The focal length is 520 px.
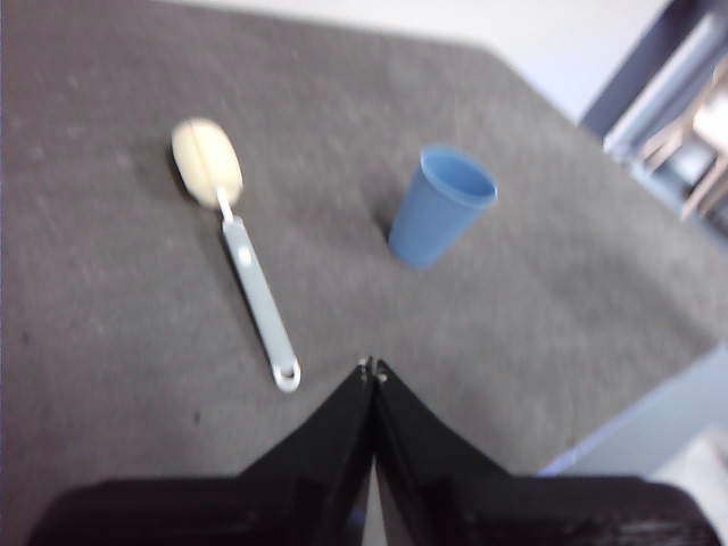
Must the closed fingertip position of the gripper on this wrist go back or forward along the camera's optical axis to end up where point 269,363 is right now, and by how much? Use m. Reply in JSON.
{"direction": "forward", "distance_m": 0.273}

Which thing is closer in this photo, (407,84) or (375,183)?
(375,183)

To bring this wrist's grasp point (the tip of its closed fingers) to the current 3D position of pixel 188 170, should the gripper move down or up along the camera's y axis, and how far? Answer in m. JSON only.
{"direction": "up", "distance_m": 0.123}

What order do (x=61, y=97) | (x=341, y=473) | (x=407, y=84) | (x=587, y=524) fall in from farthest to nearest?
(x=407, y=84)
(x=61, y=97)
(x=341, y=473)
(x=587, y=524)

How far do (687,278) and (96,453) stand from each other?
806 millimetres

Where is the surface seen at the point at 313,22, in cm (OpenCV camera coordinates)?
(-9.8, -41.7, 86.0)

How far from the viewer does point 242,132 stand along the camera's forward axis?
1.911 feet

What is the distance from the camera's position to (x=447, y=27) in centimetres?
108.1

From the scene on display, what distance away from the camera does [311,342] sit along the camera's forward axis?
424 millimetres

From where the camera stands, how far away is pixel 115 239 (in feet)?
1.37

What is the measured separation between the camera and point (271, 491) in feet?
0.18

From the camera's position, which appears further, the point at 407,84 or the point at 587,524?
the point at 407,84

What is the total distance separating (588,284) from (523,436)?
28.3 cm

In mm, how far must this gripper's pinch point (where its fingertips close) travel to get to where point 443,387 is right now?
340

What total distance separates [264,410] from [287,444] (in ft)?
0.97

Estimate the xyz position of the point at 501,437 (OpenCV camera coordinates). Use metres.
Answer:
(0.109, 0.139, 0.440)

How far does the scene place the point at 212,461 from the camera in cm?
33.2

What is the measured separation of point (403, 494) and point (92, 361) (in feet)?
1.06

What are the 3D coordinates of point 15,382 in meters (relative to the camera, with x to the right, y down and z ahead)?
(-0.219, 0.067, 0.318)

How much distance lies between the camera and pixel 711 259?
87.0 centimetres

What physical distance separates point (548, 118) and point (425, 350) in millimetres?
727

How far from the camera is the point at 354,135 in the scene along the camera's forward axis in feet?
2.21

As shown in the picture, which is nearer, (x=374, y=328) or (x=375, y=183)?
(x=374, y=328)

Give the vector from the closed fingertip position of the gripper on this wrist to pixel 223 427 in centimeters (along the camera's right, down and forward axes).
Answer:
(-10.2, 7.4, 22.7)

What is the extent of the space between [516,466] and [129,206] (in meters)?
0.39

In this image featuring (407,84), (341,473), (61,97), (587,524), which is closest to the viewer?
(587,524)

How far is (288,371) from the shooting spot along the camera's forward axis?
0.39 metres
